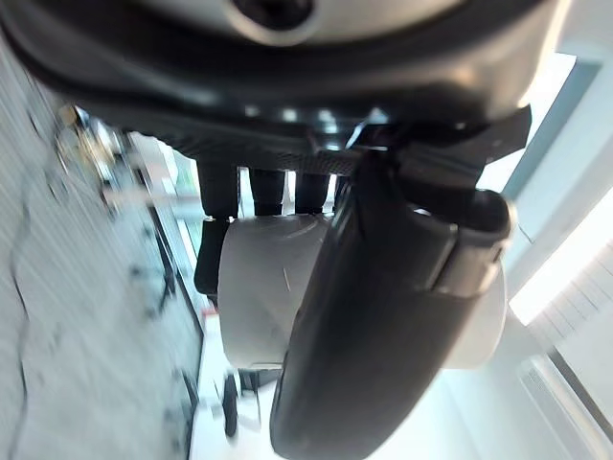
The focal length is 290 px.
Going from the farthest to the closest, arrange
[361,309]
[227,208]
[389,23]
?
[227,208] > [361,309] > [389,23]

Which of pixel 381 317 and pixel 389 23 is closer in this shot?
pixel 389 23

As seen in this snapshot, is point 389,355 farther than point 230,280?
No

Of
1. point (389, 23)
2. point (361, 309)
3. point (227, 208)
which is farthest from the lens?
point (227, 208)

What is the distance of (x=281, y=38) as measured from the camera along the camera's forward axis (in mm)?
40

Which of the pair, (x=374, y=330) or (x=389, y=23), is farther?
(x=374, y=330)

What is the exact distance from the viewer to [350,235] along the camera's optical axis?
0.186 feet

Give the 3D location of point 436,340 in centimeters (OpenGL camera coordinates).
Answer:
(2.6, -2.2, -6.3)

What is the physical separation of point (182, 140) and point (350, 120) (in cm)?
3.5

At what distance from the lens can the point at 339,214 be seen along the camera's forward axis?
0.205 ft

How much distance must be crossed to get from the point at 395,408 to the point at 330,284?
3.9cm

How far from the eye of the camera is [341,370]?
6.6cm

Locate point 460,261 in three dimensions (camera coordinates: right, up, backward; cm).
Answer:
(2.6, -0.4, -5.3)

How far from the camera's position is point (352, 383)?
0.223 feet

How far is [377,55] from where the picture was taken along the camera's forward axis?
41 millimetres

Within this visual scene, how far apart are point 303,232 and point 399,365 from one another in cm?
6.0

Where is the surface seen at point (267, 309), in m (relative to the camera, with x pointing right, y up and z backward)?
(-0.017, -0.023, -0.098)

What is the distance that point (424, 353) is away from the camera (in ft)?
0.210

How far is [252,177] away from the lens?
12.7cm

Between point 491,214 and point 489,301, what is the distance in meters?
0.063

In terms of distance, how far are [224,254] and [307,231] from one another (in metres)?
0.032

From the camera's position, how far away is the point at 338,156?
7.2cm

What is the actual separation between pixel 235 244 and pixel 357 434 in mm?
71
